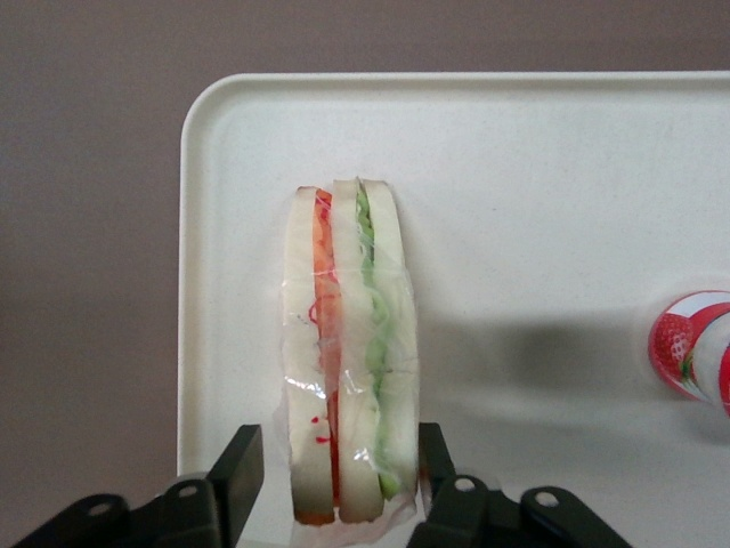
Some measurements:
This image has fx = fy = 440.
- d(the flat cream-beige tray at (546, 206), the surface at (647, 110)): 59 mm.
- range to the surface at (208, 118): 225 mm.
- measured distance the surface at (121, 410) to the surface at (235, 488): 171 mm.
